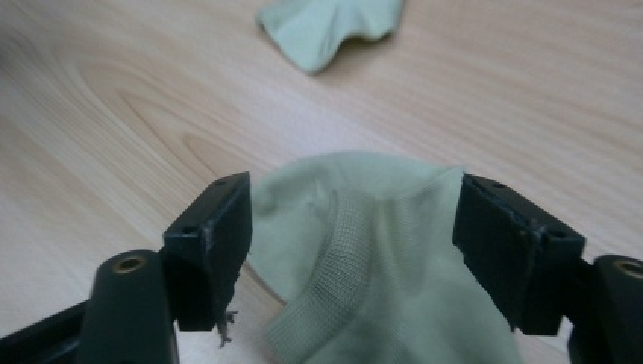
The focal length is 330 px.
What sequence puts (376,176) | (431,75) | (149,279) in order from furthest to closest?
(431,75), (376,176), (149,279)

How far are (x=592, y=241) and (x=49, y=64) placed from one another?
293 mm

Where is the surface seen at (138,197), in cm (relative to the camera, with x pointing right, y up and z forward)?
(-8.4, -0.8, 15.1)

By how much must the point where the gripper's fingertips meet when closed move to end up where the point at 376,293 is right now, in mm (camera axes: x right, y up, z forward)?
(12, -36, 13)

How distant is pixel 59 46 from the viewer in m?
0.200

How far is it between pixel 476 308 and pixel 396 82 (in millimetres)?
116

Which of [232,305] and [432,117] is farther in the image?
[432,117]

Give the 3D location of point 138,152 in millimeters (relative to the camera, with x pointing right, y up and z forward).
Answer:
(-90, 14, 163)

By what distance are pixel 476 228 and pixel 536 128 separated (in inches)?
4.06

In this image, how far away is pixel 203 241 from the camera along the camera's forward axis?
0.216 feet

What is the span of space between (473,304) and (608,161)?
0.333 feet

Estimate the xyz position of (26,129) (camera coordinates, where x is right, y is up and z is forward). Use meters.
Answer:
(-0.155, 0.027, 0.172)

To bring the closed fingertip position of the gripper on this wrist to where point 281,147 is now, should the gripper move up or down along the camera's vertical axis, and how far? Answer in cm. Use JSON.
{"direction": "up", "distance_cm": 2.3}

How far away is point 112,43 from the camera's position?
0.200m

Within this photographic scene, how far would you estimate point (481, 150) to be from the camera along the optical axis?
0.154 meters

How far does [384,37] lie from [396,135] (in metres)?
0.069

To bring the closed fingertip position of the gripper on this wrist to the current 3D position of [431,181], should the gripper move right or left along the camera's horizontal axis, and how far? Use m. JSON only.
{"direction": "right", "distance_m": 0.040}

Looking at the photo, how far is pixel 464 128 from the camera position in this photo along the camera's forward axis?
16.1 centimetres

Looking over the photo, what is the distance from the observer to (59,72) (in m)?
0.190

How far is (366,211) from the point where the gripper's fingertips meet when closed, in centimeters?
2.8

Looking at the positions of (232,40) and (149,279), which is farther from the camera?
(232,40)

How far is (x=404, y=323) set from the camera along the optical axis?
0.396ft

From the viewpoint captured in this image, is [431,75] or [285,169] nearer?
[285,169]

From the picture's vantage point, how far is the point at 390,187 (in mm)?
147

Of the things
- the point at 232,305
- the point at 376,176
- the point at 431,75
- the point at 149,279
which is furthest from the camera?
the point at 431,75

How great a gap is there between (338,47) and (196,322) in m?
0.165

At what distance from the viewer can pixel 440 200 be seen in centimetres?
13.3
